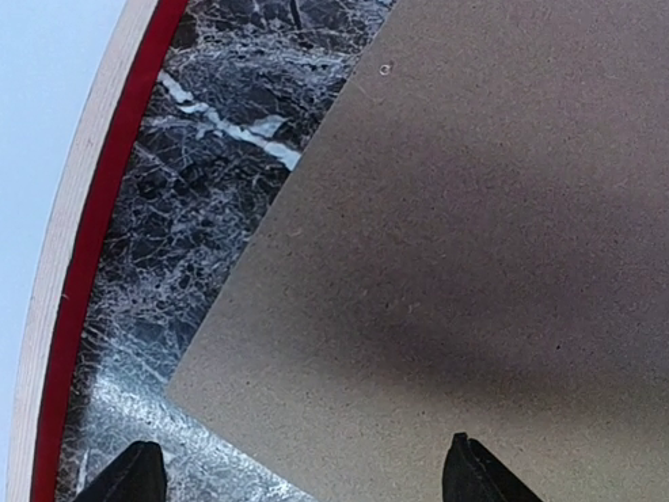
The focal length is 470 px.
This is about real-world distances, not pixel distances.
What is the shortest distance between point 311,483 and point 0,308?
0.525ft

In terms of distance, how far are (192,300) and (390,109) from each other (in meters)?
0.101

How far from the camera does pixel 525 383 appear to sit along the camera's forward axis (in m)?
0.151

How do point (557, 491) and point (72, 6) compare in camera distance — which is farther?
point (72, 6)

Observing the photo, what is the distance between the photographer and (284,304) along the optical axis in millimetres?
161

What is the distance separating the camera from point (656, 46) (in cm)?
14.7

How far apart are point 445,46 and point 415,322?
3.95 inches

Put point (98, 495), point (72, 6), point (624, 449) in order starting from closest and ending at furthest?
point (98, 495) → point (624, 449) → point (72, 6)

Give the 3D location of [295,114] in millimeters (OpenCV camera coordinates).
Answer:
(-14, -50, 166)

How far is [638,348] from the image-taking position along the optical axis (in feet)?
0.478

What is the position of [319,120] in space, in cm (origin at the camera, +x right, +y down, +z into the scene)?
(-0.5, -4.8, 16.5)

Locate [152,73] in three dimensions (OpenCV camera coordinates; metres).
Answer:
(-0.074, -0.072, 0.170)

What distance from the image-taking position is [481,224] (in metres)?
0.155

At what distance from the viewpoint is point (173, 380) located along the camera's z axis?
0.163 meters

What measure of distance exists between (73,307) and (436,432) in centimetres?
14.6

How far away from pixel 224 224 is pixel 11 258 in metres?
0.109

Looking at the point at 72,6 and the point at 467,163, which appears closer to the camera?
the point at 467,163

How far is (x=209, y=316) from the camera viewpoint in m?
0.163

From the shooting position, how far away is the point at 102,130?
15.4cm

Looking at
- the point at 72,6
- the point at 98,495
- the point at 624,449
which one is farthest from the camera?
the point at 72,6

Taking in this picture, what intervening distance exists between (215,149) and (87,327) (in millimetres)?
92

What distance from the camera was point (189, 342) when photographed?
16.8 cm

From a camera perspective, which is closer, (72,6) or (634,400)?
(634,400)
